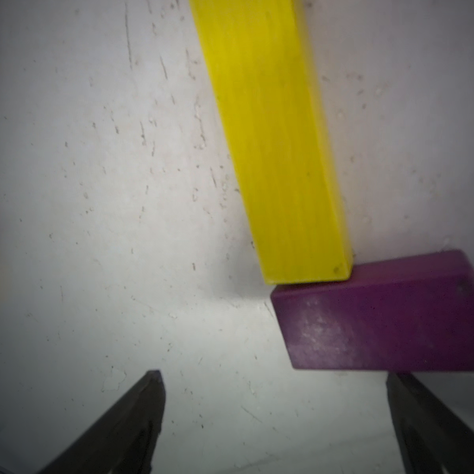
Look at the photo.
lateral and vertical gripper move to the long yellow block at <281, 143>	Right 0.1 cm and up 7.5 cm.
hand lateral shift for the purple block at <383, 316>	Right 3.2 cm.
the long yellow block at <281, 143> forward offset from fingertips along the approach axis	1.7 cm.
